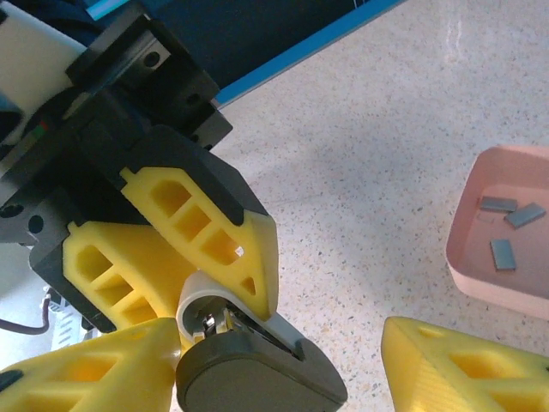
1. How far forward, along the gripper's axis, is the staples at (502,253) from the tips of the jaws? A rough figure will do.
roughly 0.15m
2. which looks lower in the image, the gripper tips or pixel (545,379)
pixel (545,379)
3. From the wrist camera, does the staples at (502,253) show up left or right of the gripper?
right
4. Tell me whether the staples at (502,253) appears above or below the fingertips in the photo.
above
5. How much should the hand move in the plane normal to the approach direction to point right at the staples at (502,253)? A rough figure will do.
right: 0.18m; down: 0.08m
